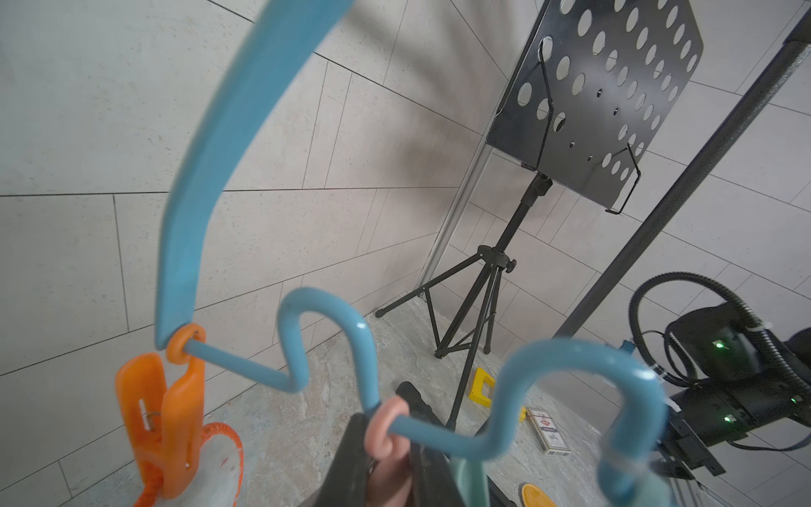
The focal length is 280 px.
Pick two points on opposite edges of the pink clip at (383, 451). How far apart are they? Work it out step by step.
Actual size ≈ 1.1 cm
Edges: (367, 452), (409, 451)
Apparent size = sqrt((409 - 367)^2 + (452 - 451)^2) = 42 px
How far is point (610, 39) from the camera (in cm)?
33.6
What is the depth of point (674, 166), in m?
0.577
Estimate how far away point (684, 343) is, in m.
0.350
